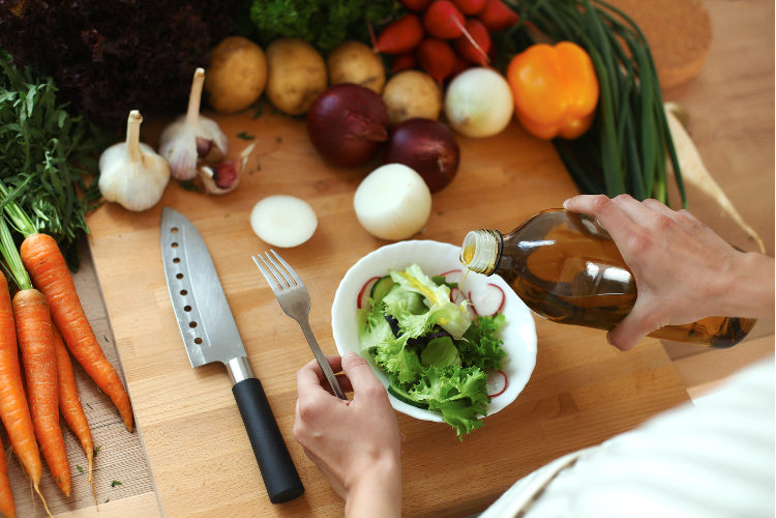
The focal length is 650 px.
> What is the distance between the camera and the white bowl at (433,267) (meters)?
0.645m
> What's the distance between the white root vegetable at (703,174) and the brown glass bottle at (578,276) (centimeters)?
44.8cm
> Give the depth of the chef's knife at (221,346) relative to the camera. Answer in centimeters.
59.0cm
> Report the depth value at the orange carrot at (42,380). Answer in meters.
0.561m
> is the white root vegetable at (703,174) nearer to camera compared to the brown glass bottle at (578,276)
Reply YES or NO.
NO
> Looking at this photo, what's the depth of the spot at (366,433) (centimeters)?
47.9cm
